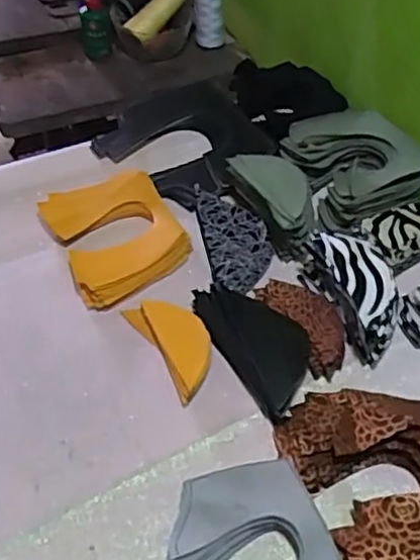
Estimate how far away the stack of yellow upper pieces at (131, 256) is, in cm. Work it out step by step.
Opposite edges: (50, 193), (109, 307)
Real span ≈ 14.2 cm
Span in pixels = √((109 − 50)² + (307 − 193)²) = 128 px
Focal length ≈ 670 px
Depth = focal length × real span ÷ span in pixels = 670 × 14.2 ÷ 128 = 74.3 cm
